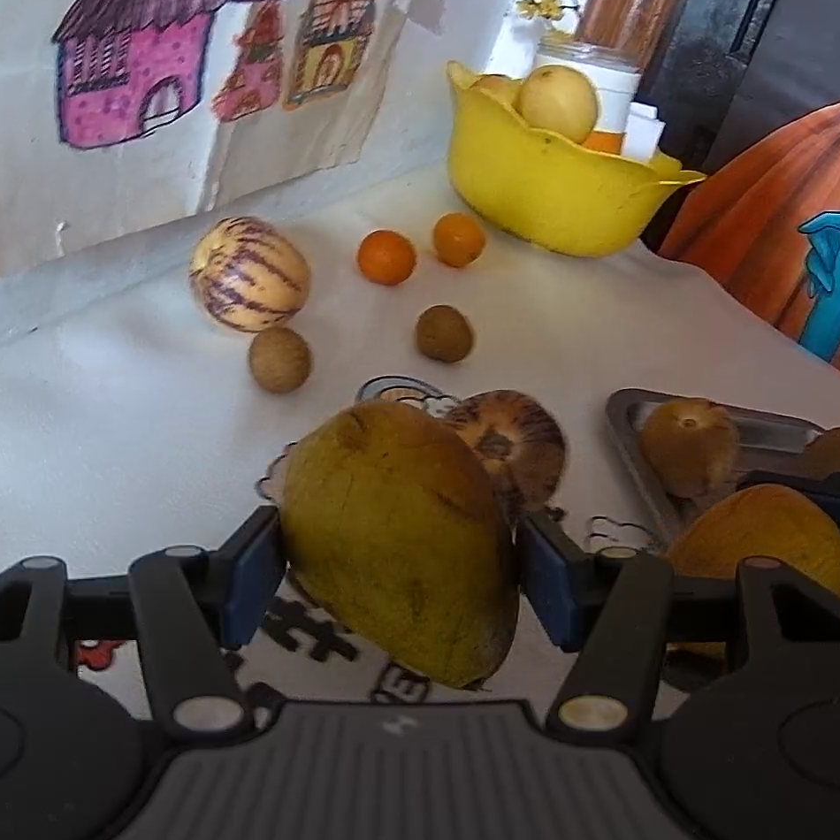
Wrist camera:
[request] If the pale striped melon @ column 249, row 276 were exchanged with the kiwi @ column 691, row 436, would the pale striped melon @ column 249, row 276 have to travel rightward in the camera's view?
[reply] Yes
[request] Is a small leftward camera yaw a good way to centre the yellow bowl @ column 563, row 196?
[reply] No
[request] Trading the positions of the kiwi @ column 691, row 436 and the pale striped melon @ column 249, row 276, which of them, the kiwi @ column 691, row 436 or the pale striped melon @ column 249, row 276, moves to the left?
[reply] The kiwi
